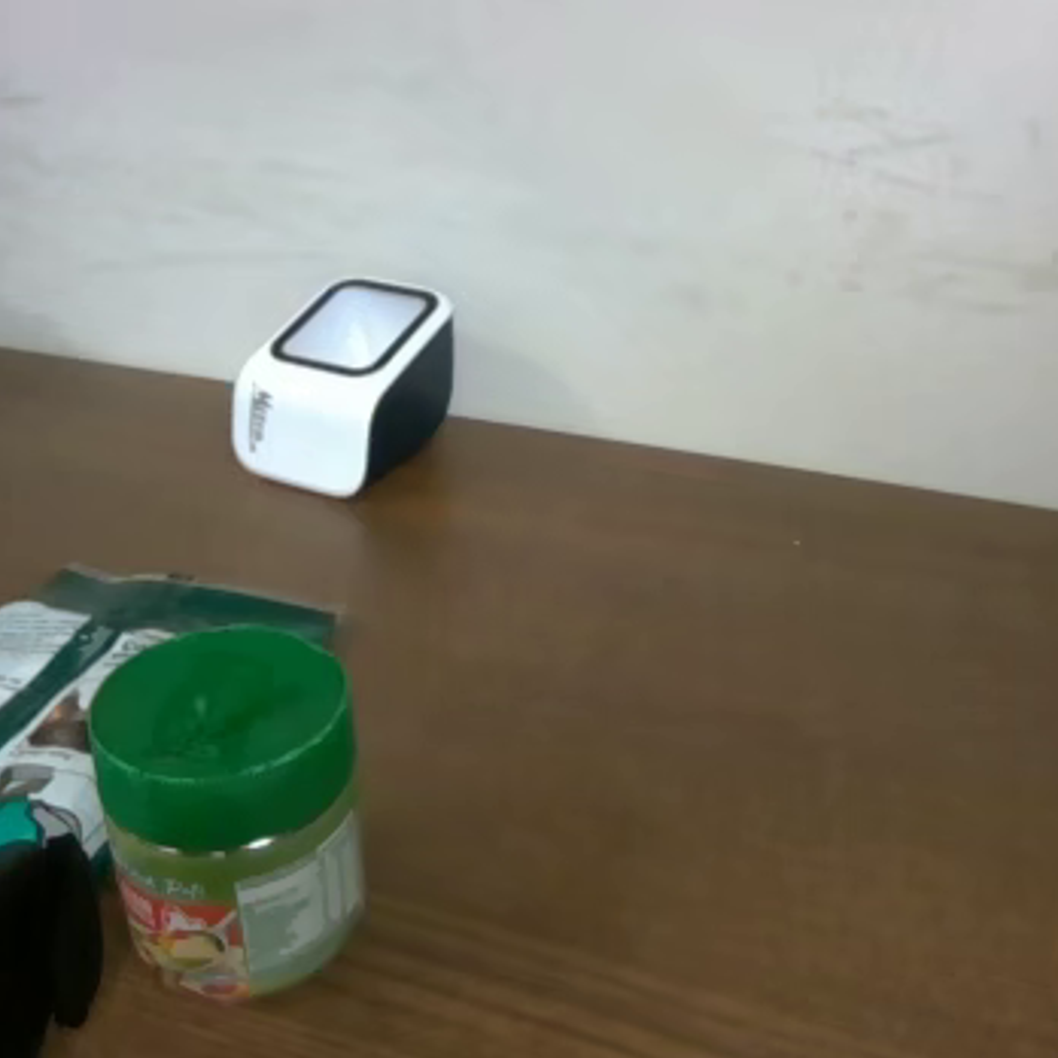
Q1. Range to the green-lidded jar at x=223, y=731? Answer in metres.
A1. 0.247 metres.

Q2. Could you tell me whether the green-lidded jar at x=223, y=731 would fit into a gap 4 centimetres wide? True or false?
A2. False.

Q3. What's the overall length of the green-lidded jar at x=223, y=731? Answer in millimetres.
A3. 99 millimetres.

